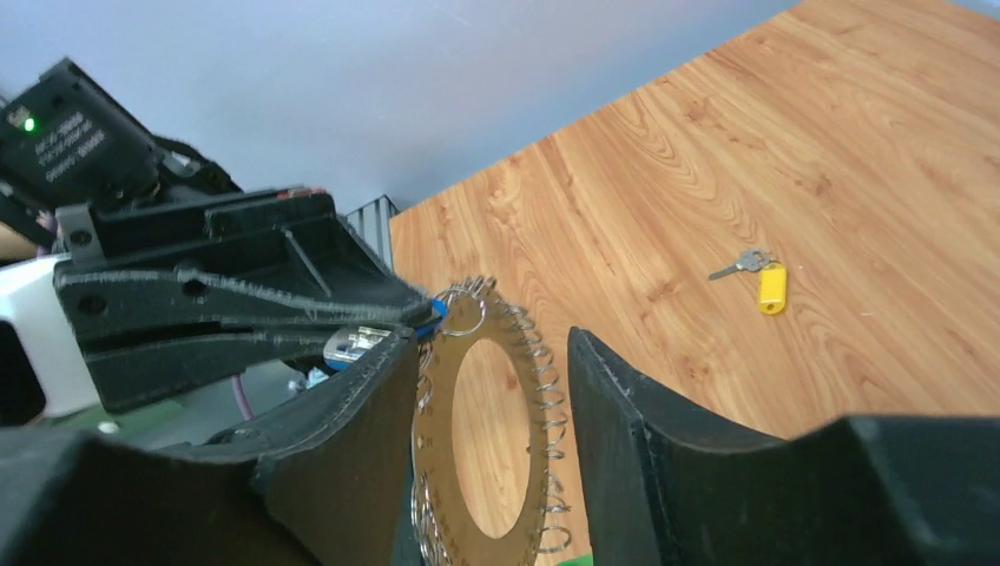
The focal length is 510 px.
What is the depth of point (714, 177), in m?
0.541
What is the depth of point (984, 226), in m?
0.396
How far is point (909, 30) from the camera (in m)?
0.546
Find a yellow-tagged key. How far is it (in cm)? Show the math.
Location: (772, 274)
Edges: (772, 263), (772, 314)
Size in pixels = 314 − 263 = 51 px
Physical size ≈ 4.6 cm
Distance = focal length × physical size / size in pixels = 510 × 4.6 / 51 = 46.0 cm
